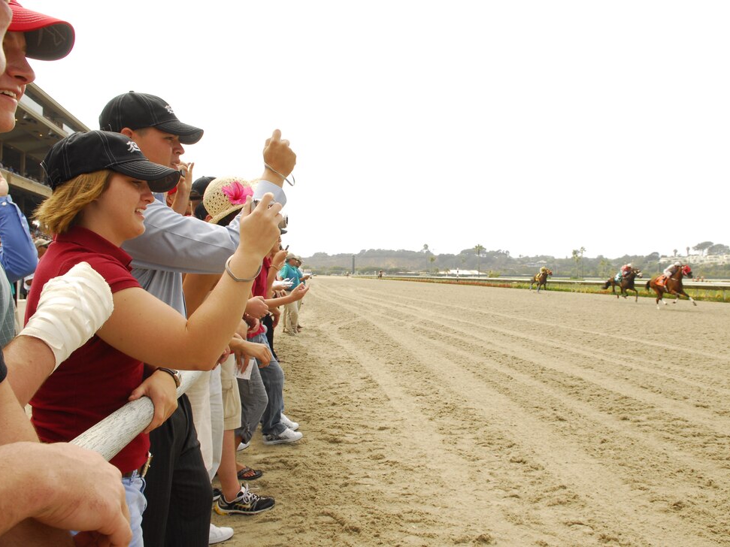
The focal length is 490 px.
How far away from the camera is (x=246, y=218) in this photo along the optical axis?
1.49 m

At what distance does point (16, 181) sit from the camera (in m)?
25.4

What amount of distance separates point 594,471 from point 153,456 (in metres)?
3.33

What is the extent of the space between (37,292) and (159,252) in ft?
1.65

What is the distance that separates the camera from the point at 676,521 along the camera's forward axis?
9.98 feet

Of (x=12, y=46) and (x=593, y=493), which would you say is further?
(x=593, y=493)

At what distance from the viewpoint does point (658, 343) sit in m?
8.89

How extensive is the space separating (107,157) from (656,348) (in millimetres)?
9180

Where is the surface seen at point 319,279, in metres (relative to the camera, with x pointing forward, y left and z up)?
(66.70, 6.22, -0.78)

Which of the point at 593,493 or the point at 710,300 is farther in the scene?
the point at 710,300

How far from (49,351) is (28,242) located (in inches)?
102

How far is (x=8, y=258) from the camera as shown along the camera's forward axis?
121 inches

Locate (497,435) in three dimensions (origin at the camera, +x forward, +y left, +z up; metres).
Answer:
(4.50, -1.23, -1.51)

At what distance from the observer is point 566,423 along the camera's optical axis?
15.6 feet

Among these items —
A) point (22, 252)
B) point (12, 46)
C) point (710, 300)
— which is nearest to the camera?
point (12, 46)

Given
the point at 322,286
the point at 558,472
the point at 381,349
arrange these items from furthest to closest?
1. the point at 322,286
2. the point at 381,349
3. the point at 558,472

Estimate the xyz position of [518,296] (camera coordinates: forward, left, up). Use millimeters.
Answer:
(23274, -7398, -1107)

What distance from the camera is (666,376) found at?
6.41 metres

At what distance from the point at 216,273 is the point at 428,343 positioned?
7.74 meters

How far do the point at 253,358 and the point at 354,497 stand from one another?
1223mm

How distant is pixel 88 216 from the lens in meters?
1.48

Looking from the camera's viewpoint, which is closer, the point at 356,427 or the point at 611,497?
the point at 611,497

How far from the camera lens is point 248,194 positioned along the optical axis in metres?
2.61
